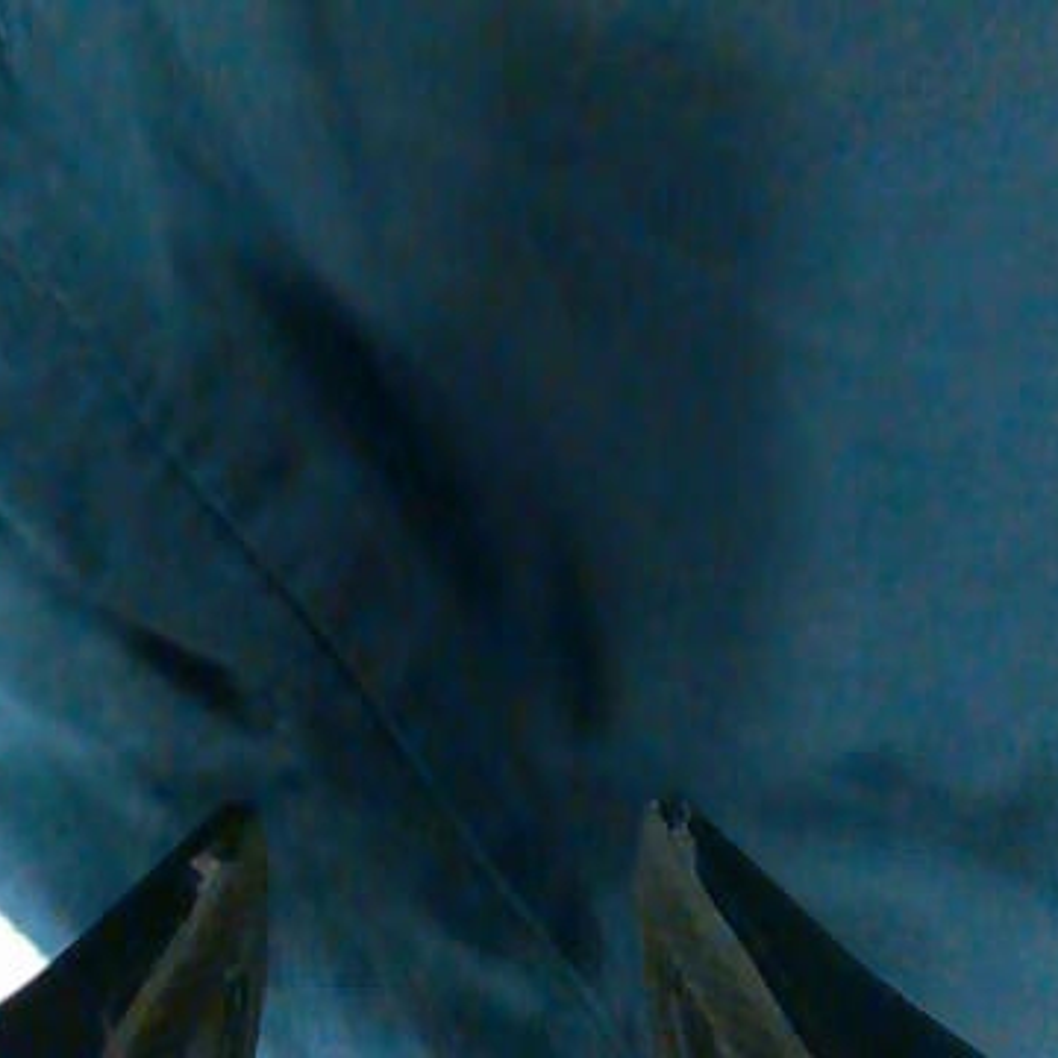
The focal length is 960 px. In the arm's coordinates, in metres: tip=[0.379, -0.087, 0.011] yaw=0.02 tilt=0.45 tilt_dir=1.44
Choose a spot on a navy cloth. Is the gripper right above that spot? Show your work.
Navy cloth: at (518, 412)
Spot straight below the gripper: (435, 826)
Error right in the image ≈ 0.009 m
Error up in the image ≈ 0.049 m
Image right, in the arm's axes = (cos(yaw), sin(yaw)) = (cos(0.02), sin(0.02)) = (1.000, 0.020)
Image up, in the arm's axes = (-sin(yaw), cos(yaw)) = (-0.020, 1.000)
Move = error right * image right + error up * image up = 0.009 * (1.000, 0.020) + 0.049 * (-0.020, 1.000) = (0.008, 0.049) m
New position = tip + move = (0.379, -0.087) + (0.008, 0.049) = (0.387, -0.038) m
Distance to move = sqrt(0.008^2 + 0.049^2) = 0.050 m
Lined up (within 0.02 m)? 0.050 >= 0.02, so no
